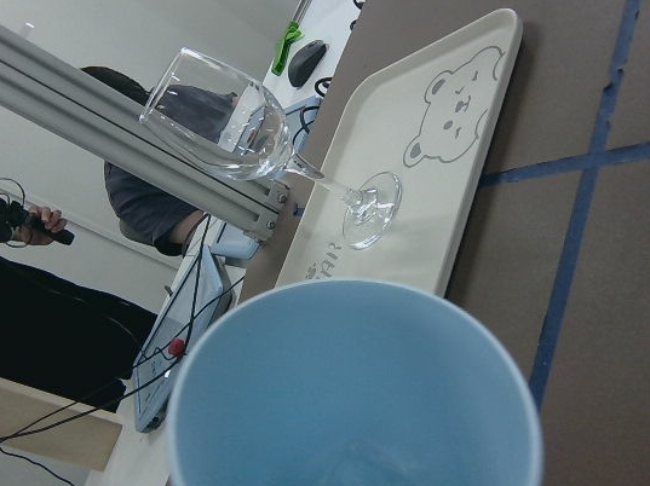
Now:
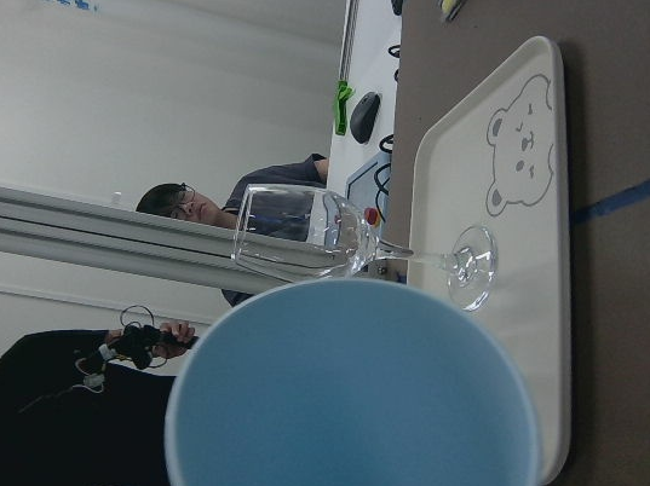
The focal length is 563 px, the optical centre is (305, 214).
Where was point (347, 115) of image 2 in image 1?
[289, 56]
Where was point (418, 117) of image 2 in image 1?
[363, 65]
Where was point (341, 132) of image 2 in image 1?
[277, 72]
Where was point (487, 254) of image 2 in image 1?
[389, 204]
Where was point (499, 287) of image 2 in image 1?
[392, 231]
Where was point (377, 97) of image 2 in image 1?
[324, 46]
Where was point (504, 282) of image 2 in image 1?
[398, 227]
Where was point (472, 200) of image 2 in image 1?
[392, 149]
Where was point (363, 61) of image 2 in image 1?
[322, 9]
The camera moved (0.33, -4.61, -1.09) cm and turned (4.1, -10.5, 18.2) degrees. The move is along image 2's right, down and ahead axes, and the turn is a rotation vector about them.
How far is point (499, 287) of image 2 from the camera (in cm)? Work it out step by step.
Match in image 1: (392, 231)
Lens distortion: small
With the camera's turn undone = (392, 231) rotated by (-4.1, 10.5, -18.2) degrees = (508, 226)
Shift in y = 226 - 287 = -61 px
Pixels from centre = 226 - 214 = 12 px
Depth = (focal length * move down - pixels from centre * move ahead) / shift = (563 * (-4.61) - 12 * (-1.09)) / (-61) = (-2595.43 - (-13.08)) / (-61) = -2582.35 / (-61) = 42.3 cm
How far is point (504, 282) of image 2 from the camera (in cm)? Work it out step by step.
Match in image 1: (398, 227)
Lens distortion: small
With the camera's turn undone = (398, 227) rotated by (-4.1, 10.5, -18.2) degrees = (513, 220)
Shift in y = 220 - 282 = -62 px
Pixels from centre = 220 - 214 = 6 px
Depth = (focal length * move down - pixels from centre * move ahead) / shift = (563 * (-4.61) - 6 * (-1.09)) / (-62) = (-2595.43 - (-6.54)) / (-62) = -2588.89 / (-62) = 41.8 cm
